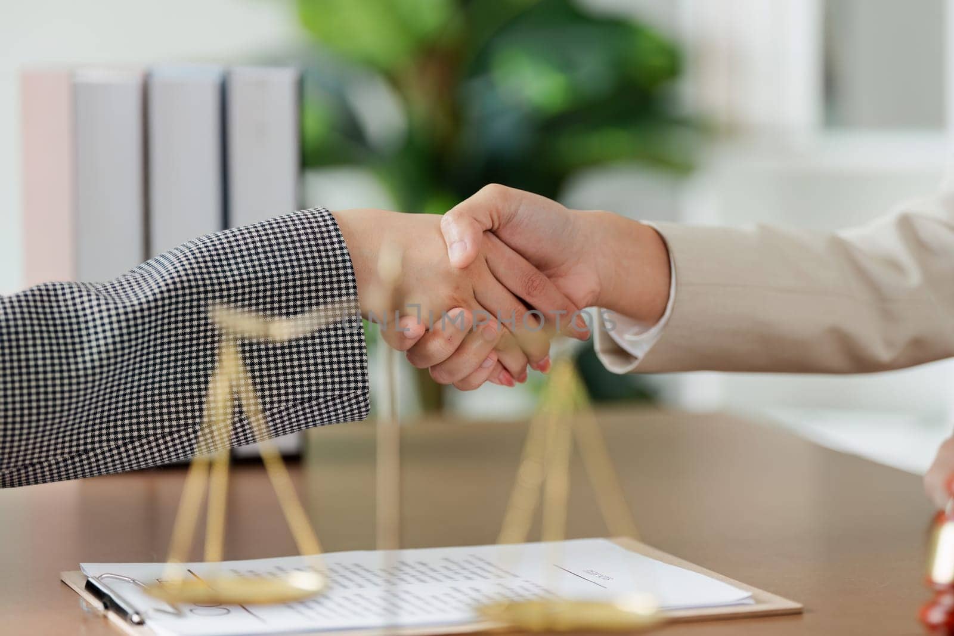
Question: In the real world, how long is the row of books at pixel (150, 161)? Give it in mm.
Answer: 330 millimeters

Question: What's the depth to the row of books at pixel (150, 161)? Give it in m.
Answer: 2.025 meters

